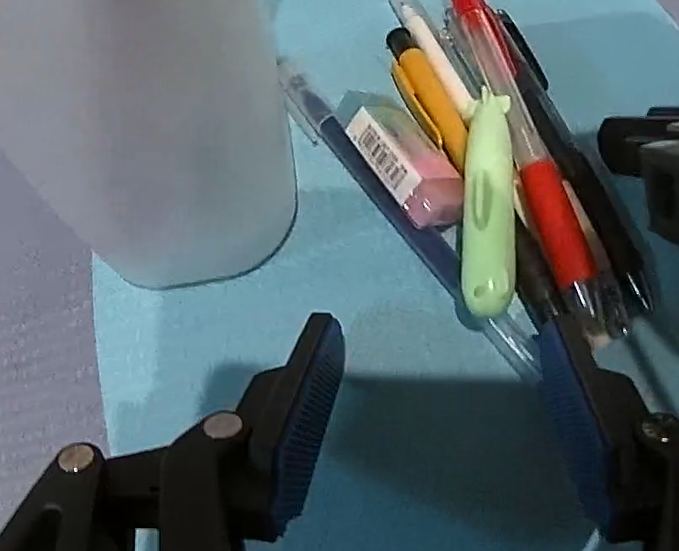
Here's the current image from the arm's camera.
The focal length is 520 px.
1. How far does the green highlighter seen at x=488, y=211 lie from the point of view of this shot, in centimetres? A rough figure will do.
13 cm
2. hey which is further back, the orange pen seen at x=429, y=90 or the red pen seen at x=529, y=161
the orange pen
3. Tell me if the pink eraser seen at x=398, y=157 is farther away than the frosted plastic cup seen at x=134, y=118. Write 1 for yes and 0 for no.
1
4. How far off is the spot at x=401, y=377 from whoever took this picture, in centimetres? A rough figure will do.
13 cm
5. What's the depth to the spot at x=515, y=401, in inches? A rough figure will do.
5 in
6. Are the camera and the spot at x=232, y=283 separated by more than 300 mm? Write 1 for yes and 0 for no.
0
